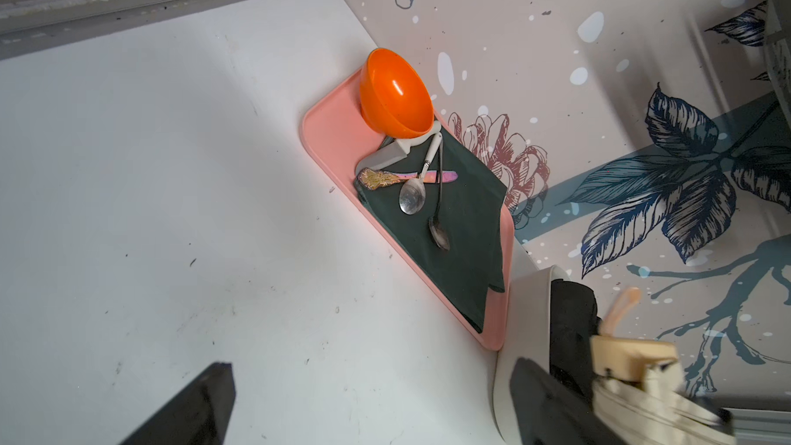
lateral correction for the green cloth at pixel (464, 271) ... 0.126 meters right.
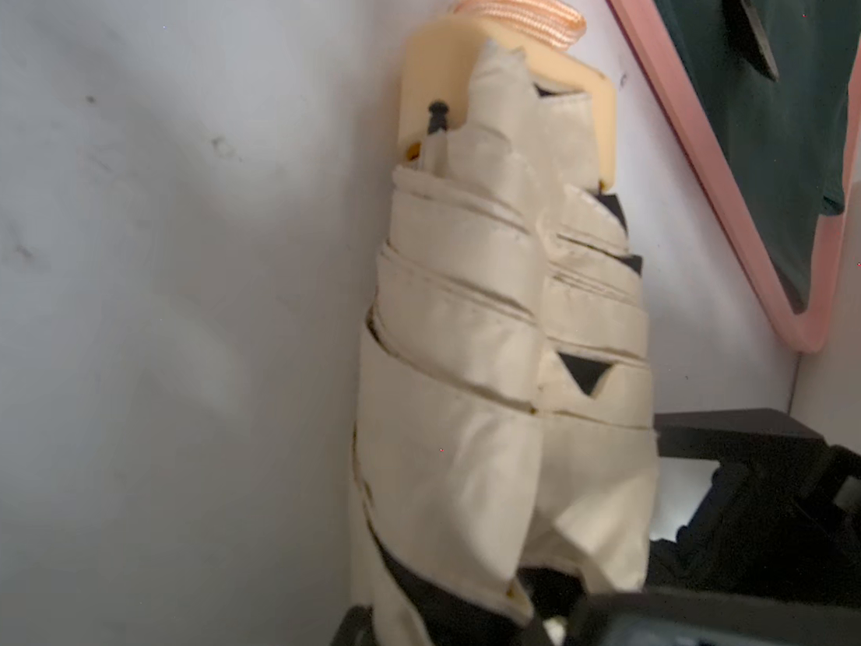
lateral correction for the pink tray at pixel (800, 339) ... 0.188 meters right.
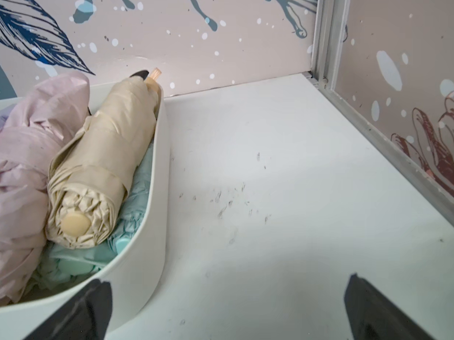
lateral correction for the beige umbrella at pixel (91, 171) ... 0.085 meters left.
